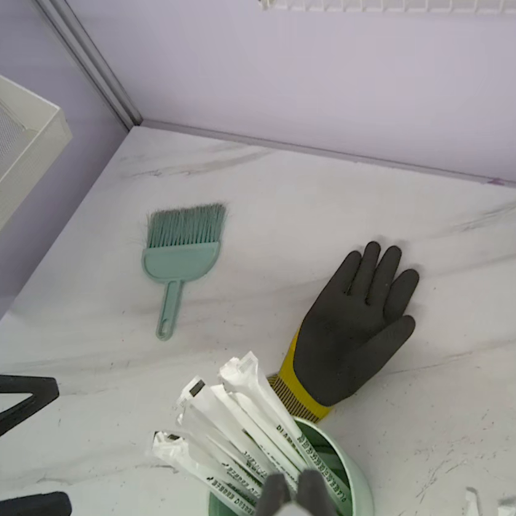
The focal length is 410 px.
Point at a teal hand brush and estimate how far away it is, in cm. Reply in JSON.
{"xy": [180, 254], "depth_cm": 59.2}
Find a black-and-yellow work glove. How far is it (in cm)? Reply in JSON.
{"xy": [356, 325], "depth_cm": 46.7}
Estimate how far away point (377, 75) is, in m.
0.50
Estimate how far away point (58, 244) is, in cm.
67.5
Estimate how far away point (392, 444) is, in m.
0.42
